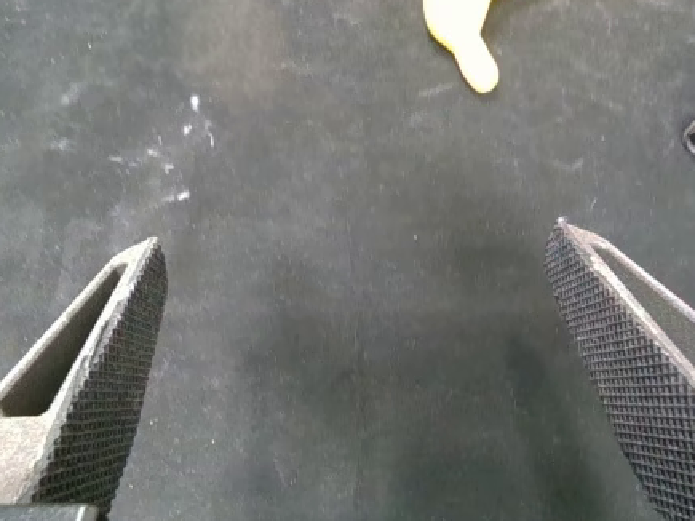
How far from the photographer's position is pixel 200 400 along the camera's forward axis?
244mm

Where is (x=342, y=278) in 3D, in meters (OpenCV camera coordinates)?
(-0.003, 0.009, 0.268)

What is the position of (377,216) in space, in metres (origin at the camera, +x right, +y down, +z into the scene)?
(0.016, -0.024, 0.281)

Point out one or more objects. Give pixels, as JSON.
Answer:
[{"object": "banana", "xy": [468, 18]}]

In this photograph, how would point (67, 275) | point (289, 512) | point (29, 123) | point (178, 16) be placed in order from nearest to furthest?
point (289, 512), point (67, 275), point (29, 123), point (178, 16)

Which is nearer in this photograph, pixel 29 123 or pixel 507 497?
pixel 507 497

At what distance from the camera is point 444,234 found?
0.915ft

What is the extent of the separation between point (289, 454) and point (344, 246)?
107mm

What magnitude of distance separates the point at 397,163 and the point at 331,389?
12.9 centimetres

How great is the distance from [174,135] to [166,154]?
0.014 metres

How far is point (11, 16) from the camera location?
0.322 meters

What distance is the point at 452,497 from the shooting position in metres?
0.234

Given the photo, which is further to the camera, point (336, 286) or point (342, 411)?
point (336, 286)

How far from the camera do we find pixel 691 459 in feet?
0.262

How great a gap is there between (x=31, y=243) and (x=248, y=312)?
0.126 meters

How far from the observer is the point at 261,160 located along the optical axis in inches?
11.44

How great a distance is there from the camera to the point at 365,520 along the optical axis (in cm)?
22.9

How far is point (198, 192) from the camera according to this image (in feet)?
0.925
